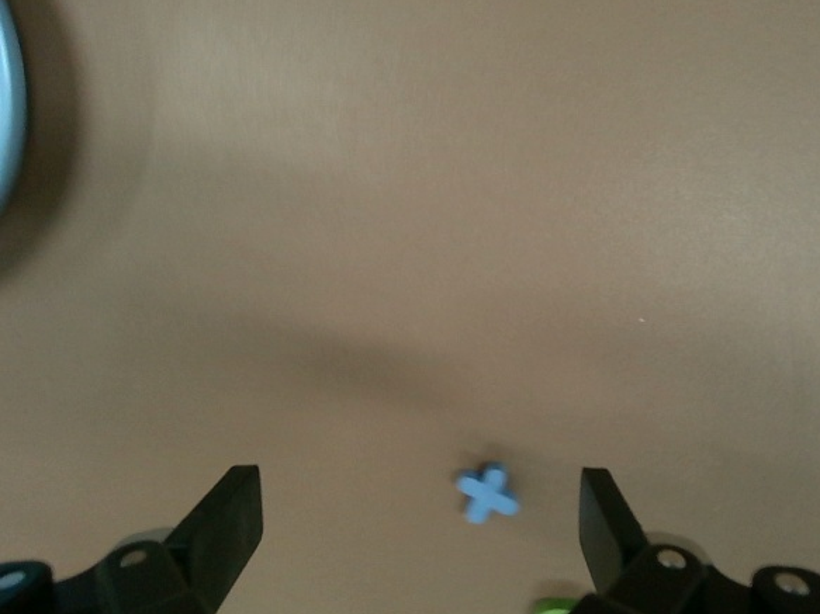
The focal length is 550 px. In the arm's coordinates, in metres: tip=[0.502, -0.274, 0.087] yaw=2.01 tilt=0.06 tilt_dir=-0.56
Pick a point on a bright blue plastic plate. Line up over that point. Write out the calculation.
Bright blue plastic plate: at (7, 139)
Going straight down, the gripper lands at: (442, 401)
Gap right in the picture: about -0.174 m
Gap up in the picture: about 0.121 m
Picture right, in the arm's axes = (cos(yaw), sin(yaw)) = (cos(2.01), sin(2.01)) = (-0.425, 0.905)
Picture up, in the arm's axes = (-sin(yaw), cos(yaw)) = (-0.905, -0.425)
Move = gap right * picture right + gap up * picture up = -0.174 * (-0.425, 0.905) + 0.121 * (-0.905, -0.425) = (-0.036, -0.209) m
Goal = tip + move = (0.502, -0.274) + (-0.036, -0.209) = (0.466, -0.483) m
Length of the move = sqrt((-0.036)^2 + (-0.209)^2) = 0.212 m
Lined up to begin with (within 0.02 m)? 0.212 >= 0.02, so no
